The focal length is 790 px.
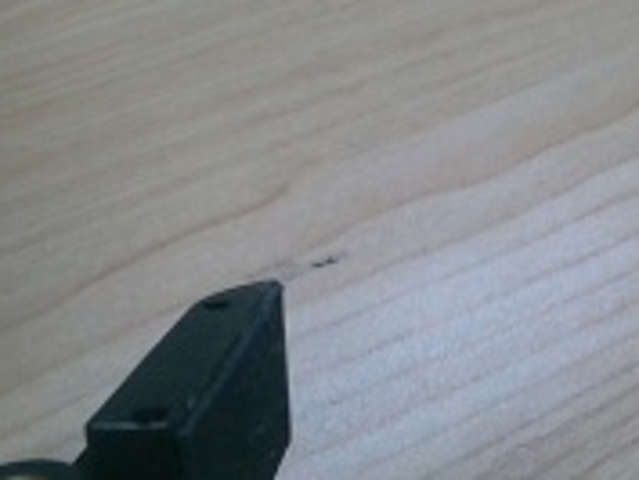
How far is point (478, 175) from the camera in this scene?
17.3 centimetres

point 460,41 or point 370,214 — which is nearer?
point 370,214

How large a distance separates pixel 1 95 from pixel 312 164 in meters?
0.069

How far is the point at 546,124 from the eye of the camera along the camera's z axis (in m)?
0.183

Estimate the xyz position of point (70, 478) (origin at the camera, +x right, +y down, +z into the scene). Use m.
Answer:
(-0.021, 0.021, 0.071)

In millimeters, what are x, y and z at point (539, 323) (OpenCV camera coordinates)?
(43, 16, 149)

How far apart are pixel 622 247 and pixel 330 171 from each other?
6.5 cm

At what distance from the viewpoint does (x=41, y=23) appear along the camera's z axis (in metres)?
0.199

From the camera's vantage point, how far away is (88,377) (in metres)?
0.142

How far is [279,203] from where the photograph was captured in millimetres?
166

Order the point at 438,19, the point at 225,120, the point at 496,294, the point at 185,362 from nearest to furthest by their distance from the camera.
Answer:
1. the point at 185,362
2. the point at 496,294
3. the point at 225,120
4. the point at 438,19

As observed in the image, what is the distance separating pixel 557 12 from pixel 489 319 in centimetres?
10.2

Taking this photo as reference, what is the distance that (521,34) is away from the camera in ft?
0.666

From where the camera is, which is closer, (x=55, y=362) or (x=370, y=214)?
(x=55, y=362)

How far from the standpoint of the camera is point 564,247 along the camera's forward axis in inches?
6.34

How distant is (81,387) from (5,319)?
0.80 inches

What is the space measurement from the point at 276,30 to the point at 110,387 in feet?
0.331

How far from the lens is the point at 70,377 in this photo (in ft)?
0.466

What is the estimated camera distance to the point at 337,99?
0.186 m

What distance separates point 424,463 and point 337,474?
15mm

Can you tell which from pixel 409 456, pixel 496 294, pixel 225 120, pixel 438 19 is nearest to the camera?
pixel 409 456

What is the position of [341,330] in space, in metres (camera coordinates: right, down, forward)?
(0.004, 0.017, 0.148)

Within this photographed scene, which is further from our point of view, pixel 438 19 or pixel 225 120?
pixel 438 19
